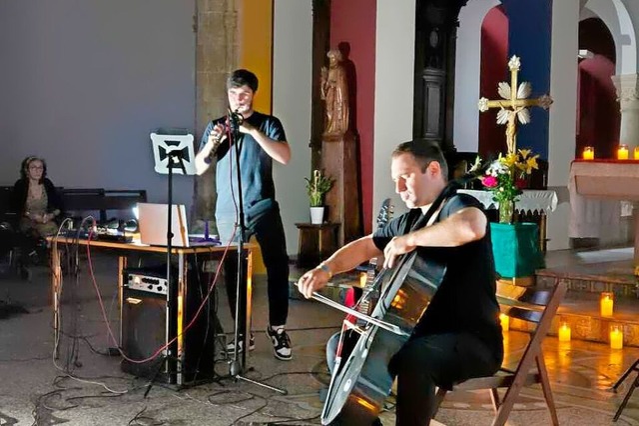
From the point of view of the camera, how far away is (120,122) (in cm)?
1130

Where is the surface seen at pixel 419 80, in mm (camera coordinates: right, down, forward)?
(1259, -1660, 11047)

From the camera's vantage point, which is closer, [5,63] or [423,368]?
[423,368]

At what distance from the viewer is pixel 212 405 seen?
13.7ft

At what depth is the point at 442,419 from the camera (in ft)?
13.3

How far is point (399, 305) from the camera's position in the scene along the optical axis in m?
2.77

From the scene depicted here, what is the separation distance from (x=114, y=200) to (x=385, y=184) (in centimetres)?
335

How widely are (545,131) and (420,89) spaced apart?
177 cm

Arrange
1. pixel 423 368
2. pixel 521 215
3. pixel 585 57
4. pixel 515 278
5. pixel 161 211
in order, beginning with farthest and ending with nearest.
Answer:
pixel 585 57 → pixel 521 215 → pixel 515 278 → pixel 161 211 → pixel 423 368

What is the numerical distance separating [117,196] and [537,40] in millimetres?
5279

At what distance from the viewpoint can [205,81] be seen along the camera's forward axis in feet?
30.3

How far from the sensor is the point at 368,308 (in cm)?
303

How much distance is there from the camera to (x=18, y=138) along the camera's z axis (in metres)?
10.5

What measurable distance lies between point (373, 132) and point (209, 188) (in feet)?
6.16

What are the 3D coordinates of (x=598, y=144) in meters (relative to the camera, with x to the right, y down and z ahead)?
(5.36, -1.31, 16.92)

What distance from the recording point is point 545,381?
3.54 metres

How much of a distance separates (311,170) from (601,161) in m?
4.09

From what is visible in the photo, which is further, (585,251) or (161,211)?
(585,251)

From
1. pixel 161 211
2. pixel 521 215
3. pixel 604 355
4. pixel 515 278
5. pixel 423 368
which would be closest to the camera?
pixel 423 368

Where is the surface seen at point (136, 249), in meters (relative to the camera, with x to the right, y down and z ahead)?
(-0.96, 0.19, 4.59)

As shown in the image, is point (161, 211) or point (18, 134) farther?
point (18, 134)

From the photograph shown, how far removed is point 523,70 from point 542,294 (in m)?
6.81

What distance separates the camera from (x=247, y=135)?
4.89 m
